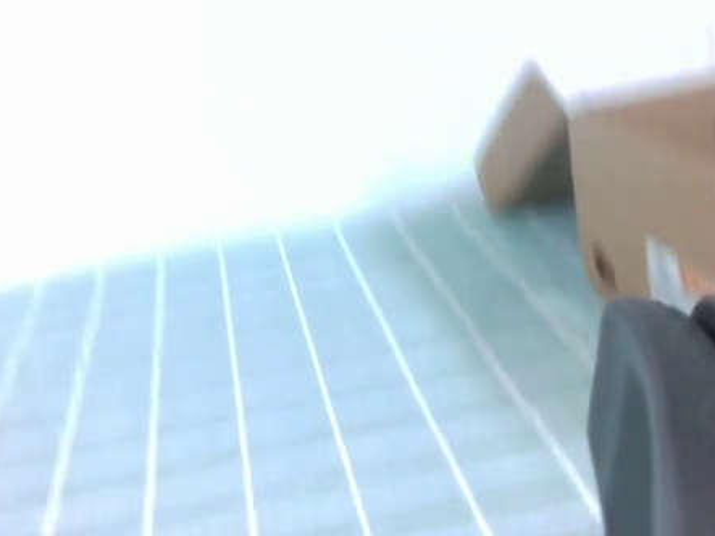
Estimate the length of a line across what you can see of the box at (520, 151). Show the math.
Actual span ≈ 9.1 cm
Edges: (514, 79), (526, 205)
Span in the image = √((526 - 514)² + (205 - 79)²) = 127 px
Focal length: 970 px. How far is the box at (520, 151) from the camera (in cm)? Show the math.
Depth = focal length × actual span / span in the image = 970 × 9.1 / 127 = 69.5 cm
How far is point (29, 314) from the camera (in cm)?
66.3
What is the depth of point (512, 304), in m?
0.578
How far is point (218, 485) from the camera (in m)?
0.456
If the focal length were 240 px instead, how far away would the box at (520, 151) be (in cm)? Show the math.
Depth = focal length × actual span / span in the image = 240 × 9.1 / 127 = 17.2 cm
